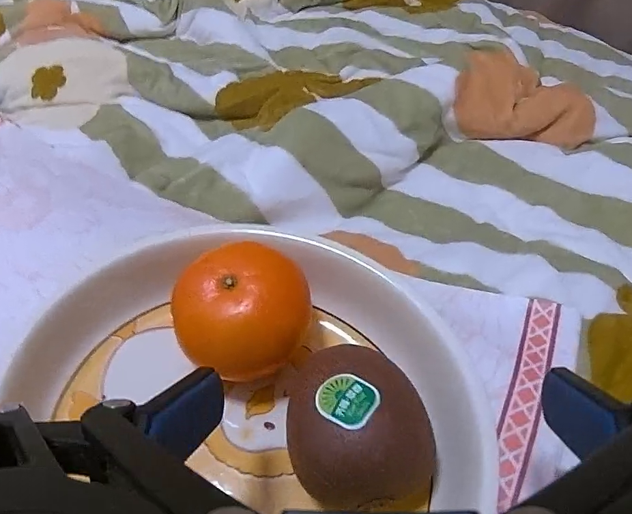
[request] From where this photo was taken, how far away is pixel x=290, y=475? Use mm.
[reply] roughly 188 mm
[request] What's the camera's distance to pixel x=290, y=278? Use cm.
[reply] roughly 20 cm
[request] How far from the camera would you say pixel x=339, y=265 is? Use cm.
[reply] roughly 22 cm
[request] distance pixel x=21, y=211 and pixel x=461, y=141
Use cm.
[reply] roughly 54 cm
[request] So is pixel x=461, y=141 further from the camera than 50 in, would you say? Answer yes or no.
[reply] no
